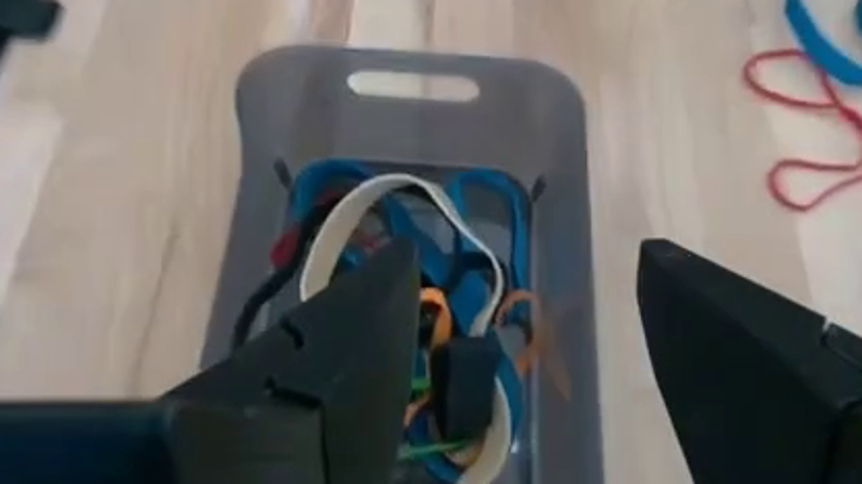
The off-center distance of the bin at (414, 114) from the gripper centerline is 3.2cm to the left.
The forward offset of the bin at (414, 114) from the gripper's fingertips along the gripper's axis is 19.2cm.
